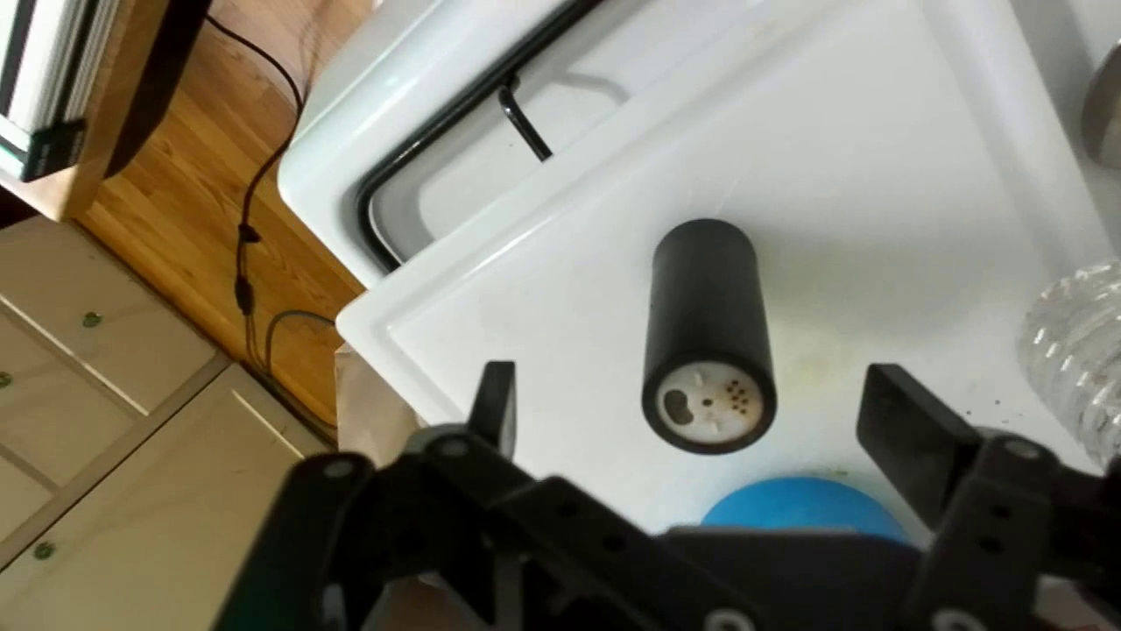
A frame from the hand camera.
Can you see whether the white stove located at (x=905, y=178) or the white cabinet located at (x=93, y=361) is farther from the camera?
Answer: the white cabinet
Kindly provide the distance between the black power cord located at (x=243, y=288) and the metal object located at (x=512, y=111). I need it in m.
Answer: 1.495 m
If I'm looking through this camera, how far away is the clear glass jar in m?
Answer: 0.207 m
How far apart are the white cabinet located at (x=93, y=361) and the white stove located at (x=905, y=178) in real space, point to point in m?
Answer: 1.632 m
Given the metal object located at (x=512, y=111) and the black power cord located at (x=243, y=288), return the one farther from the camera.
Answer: the black power cord
